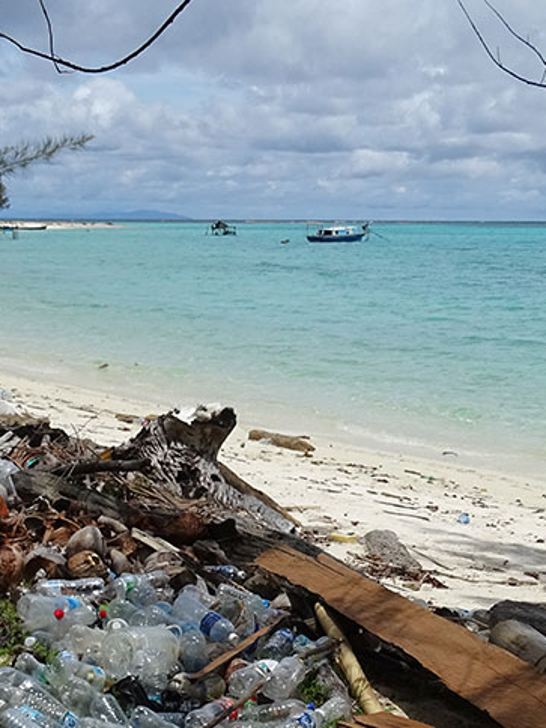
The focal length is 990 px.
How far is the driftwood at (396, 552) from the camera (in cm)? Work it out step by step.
Opposite edges: (373, 529), (413, 575)
Real size ~ 37.2 cm
Apparent size = sqrt((413 - 373)**2 + (575 - 529)**2) = 61 px
Distance from the camera = focal length * real size / apparent size = 990 * 37.2 / 61 = 603.7 cm
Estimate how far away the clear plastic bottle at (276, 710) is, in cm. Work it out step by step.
Opposite edges: (238, 716), (306, 707)
Real size ~ 24.0 cm
Apparent size = sqrt((306 - 238)**2 + (716 - 707)**2) = 69 px
Distance from the camera = focal length * real size / apparent size = 990 * 24.0 / 69 = 344.3 cm
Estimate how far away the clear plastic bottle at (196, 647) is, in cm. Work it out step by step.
Opposite edges: (194, 627), (194, 673)
Real size ~ 17.7 cm
Apparent size = 673 - 627 = 46 px
Distance from the camera = focal length * real size / apparent size = 990 * 17.7 / 46 = 380.9 cm
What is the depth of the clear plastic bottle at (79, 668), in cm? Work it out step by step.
Opposite edges: (52, 660), (108, 681)
Real size ~ 21.4 cm
Apparent size = sqrt((108 - 52)**2 + (681 - 660)**2) = 60 px
Distance from the camera = focal length * real size / apparent size = 990 * 21.4 / 60 = 353.1 cm
